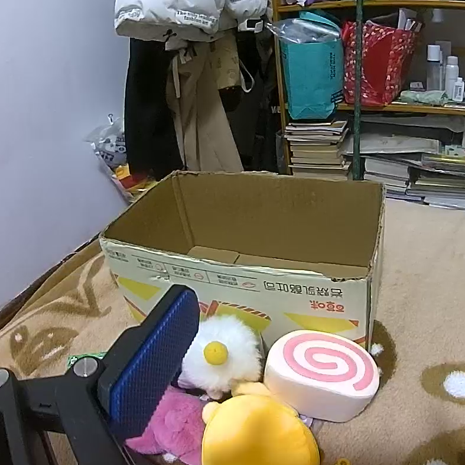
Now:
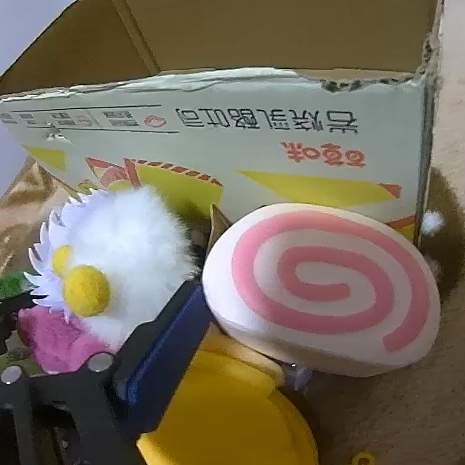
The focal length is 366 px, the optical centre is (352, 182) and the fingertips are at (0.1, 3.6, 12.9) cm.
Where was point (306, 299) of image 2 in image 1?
[318, 367]
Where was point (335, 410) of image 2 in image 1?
[326, 440]
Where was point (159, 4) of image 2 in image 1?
[207, 202]
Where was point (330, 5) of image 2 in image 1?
[319, 225]
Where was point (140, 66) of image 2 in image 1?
[182, 234]
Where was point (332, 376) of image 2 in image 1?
[323, 423]
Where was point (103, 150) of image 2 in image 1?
[199, 293]
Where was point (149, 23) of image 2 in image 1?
[196, 212]
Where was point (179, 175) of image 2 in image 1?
[247, 312]
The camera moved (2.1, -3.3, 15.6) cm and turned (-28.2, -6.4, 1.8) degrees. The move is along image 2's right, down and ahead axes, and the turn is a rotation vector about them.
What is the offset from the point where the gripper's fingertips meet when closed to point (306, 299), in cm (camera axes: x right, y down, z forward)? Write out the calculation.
In image 1: (318, 367)
Lens distortion: too large to triangulate
Depth ~ 10.9 cm
Right of the camera ~ -1.5 cm
Down from the camera ~ 3.6 cm
Offset = (right, down, depth) - fingertips = (-1.5, 3.6, 10.9) - (0.1, 3.6, 12.9) = (-1.6, 0.0, -2.0) cm
If I closed now, would that point be between the fingertips? yes
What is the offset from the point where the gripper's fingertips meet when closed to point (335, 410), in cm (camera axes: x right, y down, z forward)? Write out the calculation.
In image 1: (326, 440)
Lens distortion: too large to triangulate
Depth ~ 13.6 cm
Right of the camera ~ -0.7 cm
Down from the camera ~ 9.9 cm
Offset = (right, down, depth) - fingertips = (-0.7, 9.9, 13.6) - (0.1, 3.6, 12.9) = (-0.8, 6.3, 0.7) cm
If I closed now, would that point be between the fingertips? no
